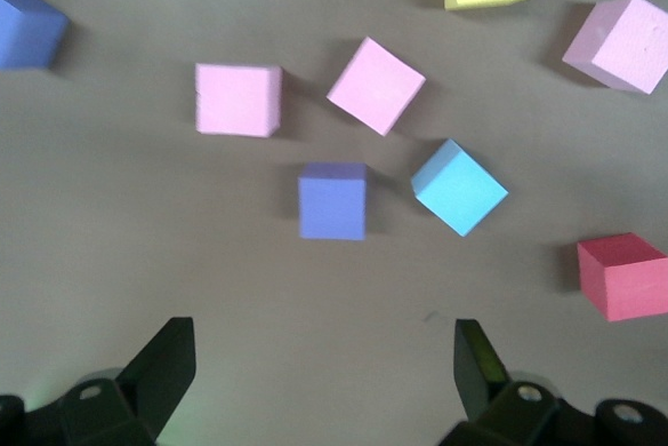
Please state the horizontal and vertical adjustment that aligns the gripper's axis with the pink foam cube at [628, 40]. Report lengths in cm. right: 24.0 cm and up: 15.7 cm
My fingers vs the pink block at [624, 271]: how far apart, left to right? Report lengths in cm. right: 27.2 cm
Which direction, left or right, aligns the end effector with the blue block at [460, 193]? right
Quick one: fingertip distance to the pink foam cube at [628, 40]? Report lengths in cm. approx. 35.9 cm
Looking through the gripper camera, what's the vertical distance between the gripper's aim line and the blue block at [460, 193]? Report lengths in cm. up: 2.5 cm
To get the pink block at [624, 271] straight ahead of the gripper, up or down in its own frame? down
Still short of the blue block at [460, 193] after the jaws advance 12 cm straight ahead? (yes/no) yes
